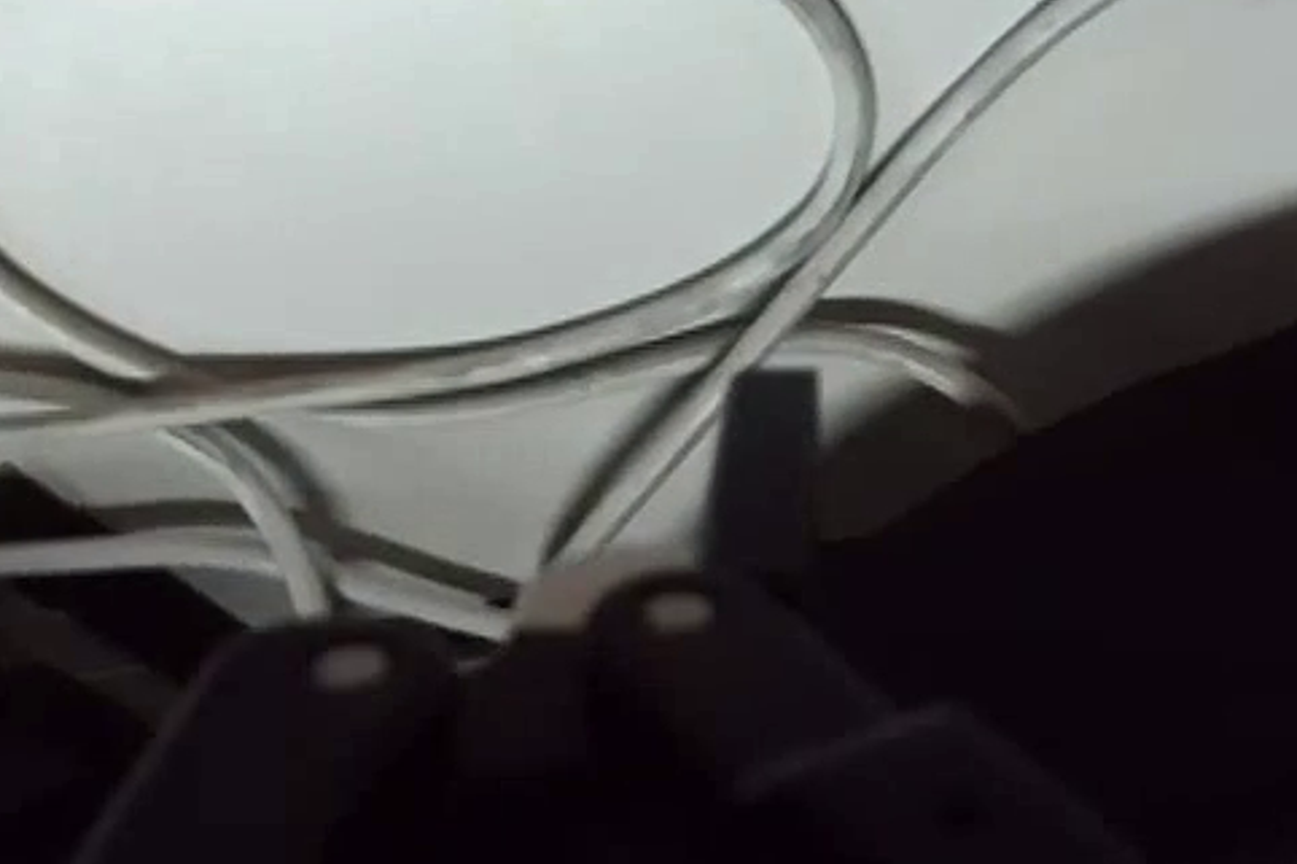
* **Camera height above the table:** 42.9 cm
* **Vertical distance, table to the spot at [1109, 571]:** 8.5 cm
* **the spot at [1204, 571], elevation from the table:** 9.7 cm
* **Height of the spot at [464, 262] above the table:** 0.0 cm
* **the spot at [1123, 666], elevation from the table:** 11.1 cm
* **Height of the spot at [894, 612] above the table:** 7.1 cm
